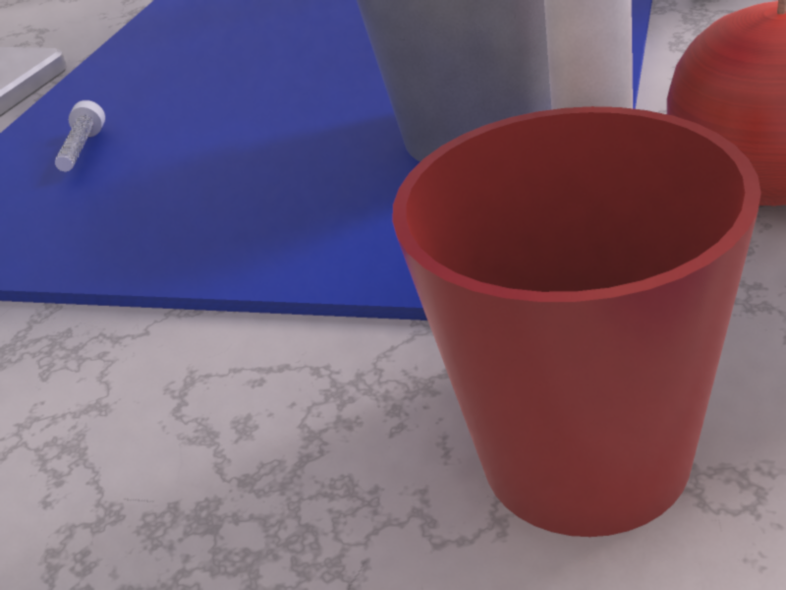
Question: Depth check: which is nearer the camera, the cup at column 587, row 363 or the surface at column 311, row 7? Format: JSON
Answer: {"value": "cup at column 587, row 363"}

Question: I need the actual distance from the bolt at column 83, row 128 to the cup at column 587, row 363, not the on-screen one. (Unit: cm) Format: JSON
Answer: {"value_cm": 31.9}

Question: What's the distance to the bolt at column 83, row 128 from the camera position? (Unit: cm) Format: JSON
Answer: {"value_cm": 43.7}

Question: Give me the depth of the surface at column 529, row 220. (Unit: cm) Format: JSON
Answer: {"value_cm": 24.7}

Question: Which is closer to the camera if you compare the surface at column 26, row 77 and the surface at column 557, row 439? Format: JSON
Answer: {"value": "surface at column 557, row 439"}

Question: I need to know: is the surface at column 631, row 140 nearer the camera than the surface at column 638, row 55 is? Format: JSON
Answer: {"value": true}

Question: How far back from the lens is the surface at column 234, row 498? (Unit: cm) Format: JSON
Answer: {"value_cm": 26.3}

